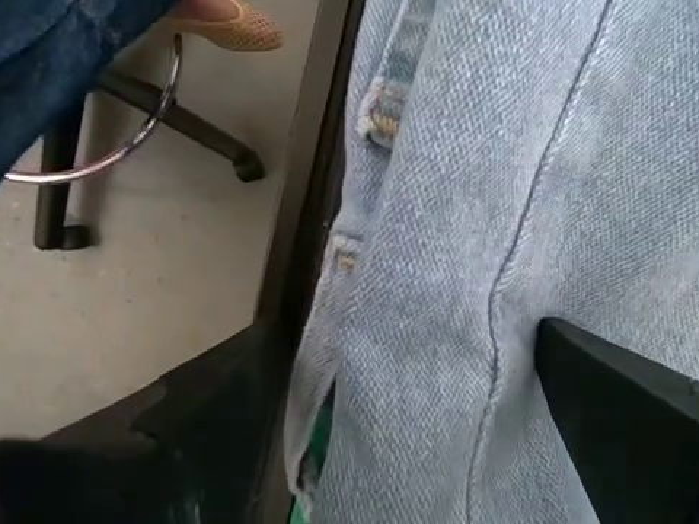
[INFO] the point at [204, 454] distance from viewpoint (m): 0.066
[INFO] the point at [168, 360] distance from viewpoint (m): 1.026
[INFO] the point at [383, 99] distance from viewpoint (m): 0.095
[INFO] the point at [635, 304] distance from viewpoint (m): 0.107
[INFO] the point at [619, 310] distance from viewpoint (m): 0.107
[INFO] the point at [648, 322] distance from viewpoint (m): 0.108
